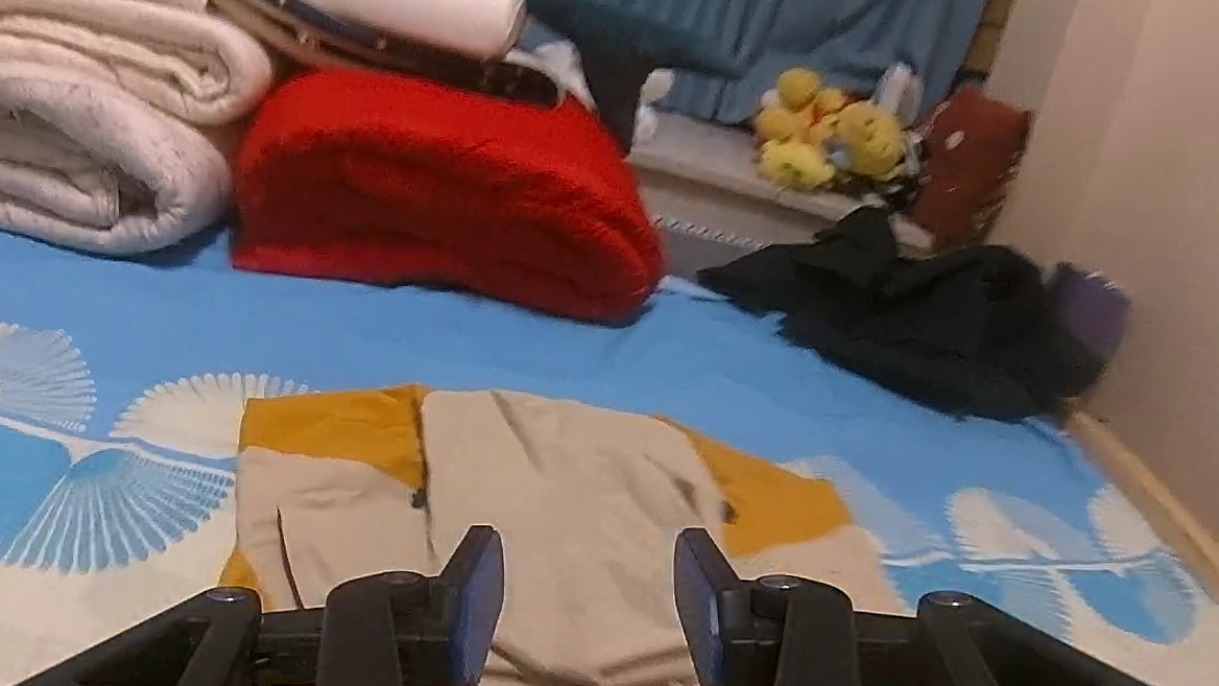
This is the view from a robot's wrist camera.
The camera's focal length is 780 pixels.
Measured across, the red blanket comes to 263 mm.
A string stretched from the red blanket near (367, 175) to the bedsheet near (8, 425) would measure 531 mm.
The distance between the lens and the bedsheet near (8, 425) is 570 mm.
